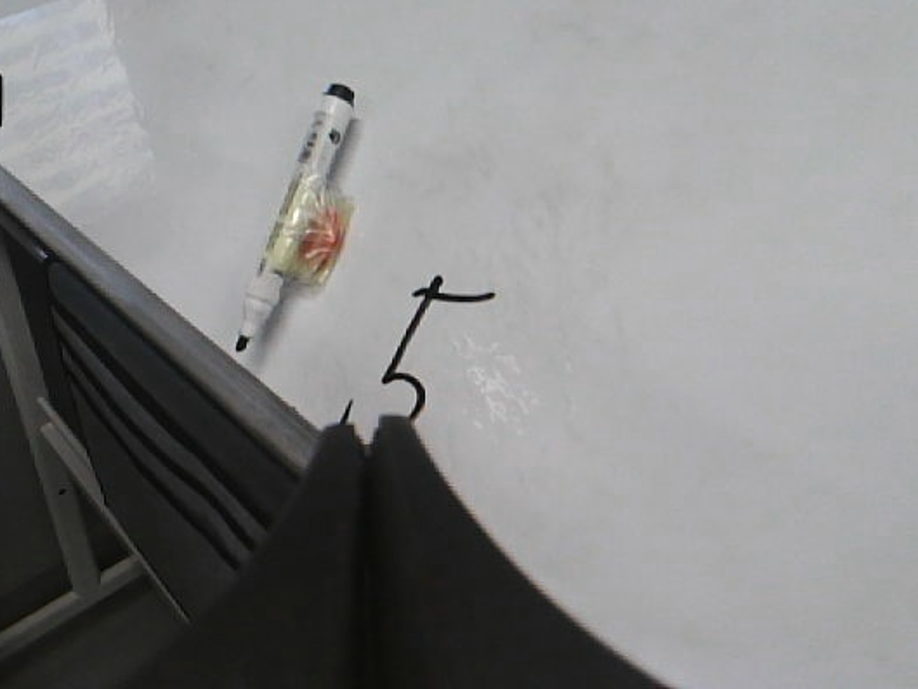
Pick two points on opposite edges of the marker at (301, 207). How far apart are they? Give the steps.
Actual size ≈ 12.2 cm
Edge pixels: (252, 338), (348, 86)
Size in pixels = sqrt((348 - 252)^2 + (338 - 86)^2) = 270 px
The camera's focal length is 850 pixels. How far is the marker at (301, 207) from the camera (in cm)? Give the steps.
Depth = focal length * actual size / size in pixels = 850 * 12.2 / 270 = 38.4 cm
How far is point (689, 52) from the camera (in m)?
0.312
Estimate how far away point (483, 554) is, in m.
0.080
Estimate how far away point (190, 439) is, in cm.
58.4
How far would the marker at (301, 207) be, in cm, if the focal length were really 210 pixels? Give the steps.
Depth = focal length * actual size / size in pixels = 210 * 12.2 / 270 = 9.5 cm
